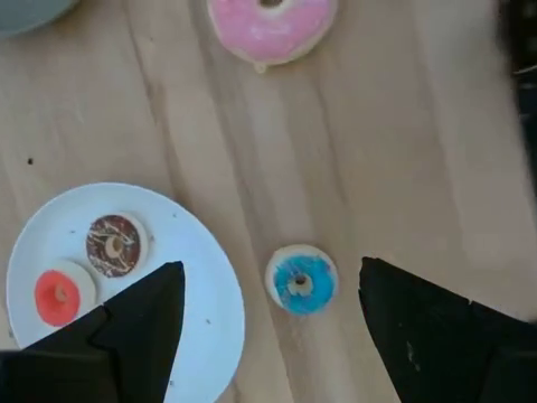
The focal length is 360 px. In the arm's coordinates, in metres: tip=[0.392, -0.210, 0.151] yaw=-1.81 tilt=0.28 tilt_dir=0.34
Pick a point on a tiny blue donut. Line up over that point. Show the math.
Tiny blue donut: at (301, 279)
Going straight down, the gripper lands at: (284, 207)
Gap right in the picture ~ 0.013 m
Gap up in the picture ~ -0.047 m
Picture right, in the arm's axes = (cos(yaw), sin(yaw)) = (cos(-1.81), sin(-1.81)) = (-0.237, -0.972)
Picture up, in the arm's axes = (-sin(yaw), cos(yaw)) = (0.972, -0.237)
Move = gap right * picture right + gap up * picture up = 0.013 * (-0.237, -0.972) + (-0.047) * (0.972, -0.237) = (-0.049, -0.001) m
Target = tip + move = (0.392, -0.210) + (-0.049, -0.001) = (0.343, -0.211) m
Distance to move = sqrt((-0.049)**2 + (-0.001)**2) = 0.049 m
Lined up to begin with (within 0.02 m)? 0.049 >= 0.02, so no
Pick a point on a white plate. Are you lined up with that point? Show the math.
White plate: at (209, 325)
Going straight down, the gripper lands at: (284, 207)
Gap right in the picture ~ -0.056 m
Gap up in the picture ~ -0.089 m
Picture right, in the arm's axes = (cos(yaw), sin(yaw)) = (cos(-1.81), sin(-1.81)) = (-0.237, -0.972)
Picture up, in the arm's axes = (-sin(yaw), cos(yaw)) = (0.972, -0.237)
Move = gap right * picture right + gap up * picture up = -0.056 * (-0.237, -0.972) + (-0.089) * (0.972, -0.237) = (-0.073, 0.076) m
Target = tip + move = (0.392, -0.210) + (-0.073, 0.076) = (0.319, -0.134) m
Distance to move = sqrt((-0.073)**2 + 0.076**2) = 0.105 m
Lined up (within 0.02 m)? 0.105 >= 0.02, so no
